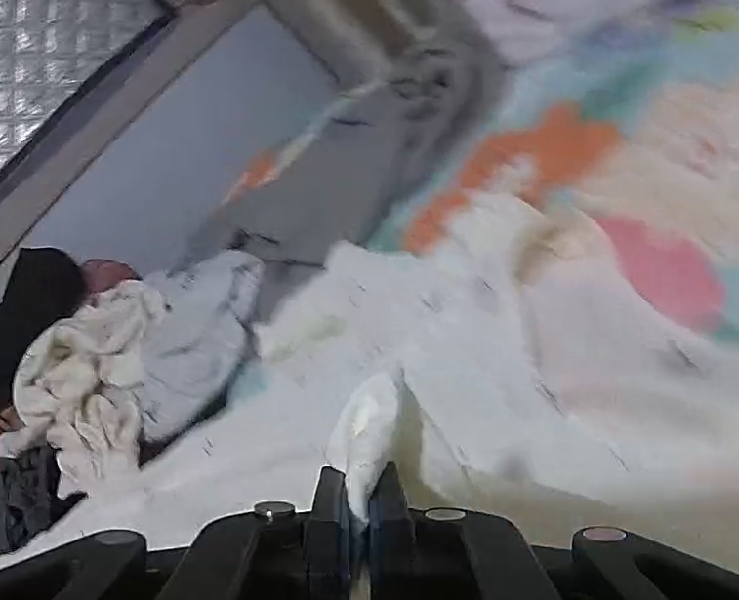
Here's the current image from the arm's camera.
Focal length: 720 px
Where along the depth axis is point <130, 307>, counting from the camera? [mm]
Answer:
About 775 mm from the camera.
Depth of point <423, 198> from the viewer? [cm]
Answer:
Its depth is about 61.6 cm.
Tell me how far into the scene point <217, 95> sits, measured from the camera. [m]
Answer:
1.346 m, roughly.
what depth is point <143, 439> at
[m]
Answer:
The camera is 0.620 m from point <143, 439>.
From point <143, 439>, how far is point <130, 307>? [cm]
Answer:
Straight line: 20.4 cm.
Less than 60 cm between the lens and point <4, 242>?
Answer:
No.
